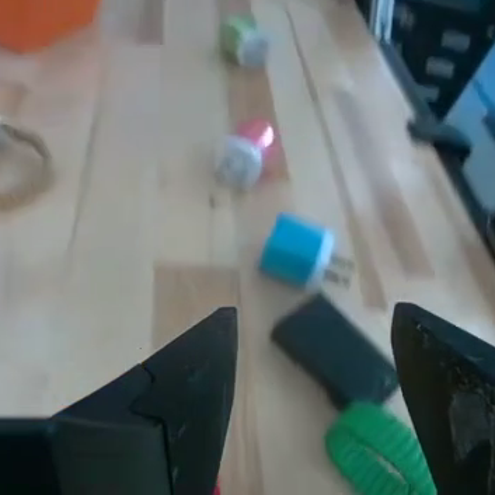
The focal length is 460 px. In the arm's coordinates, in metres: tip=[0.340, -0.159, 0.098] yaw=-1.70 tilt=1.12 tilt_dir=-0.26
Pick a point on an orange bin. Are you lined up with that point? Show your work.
Orange bin: pixel (25, 18)
Spot straight below the gripper: (234, 470)
Gap right in the image ≈ -0.169 m
Gap up in the image ≈ 0.255 m
Image right, in the arm's axes = (cos(yaw), sin(yaw)) = (cos(-1.70), sin(-1.70)) = (-0.129, -0.992)
Image up, in the arm's axes = (-sin(yaw), cos(yaw)) = (0.992, -0.129)
Move = gap right × image right + gap up × image up = -0.169 × (-0.129, -0.992) + 0.255 × (0.992, -0.129) = (0.275, 0.135) m
Goal = tip + move = (0.340, -0.159) + (0.275, 0.135) = (0.615, -0.024) m
Length of the move = √(0.275² + 0.135²) = 0.306 m
Lined up (within 0.02 m)? 0.306 ≥ 0.02, so no
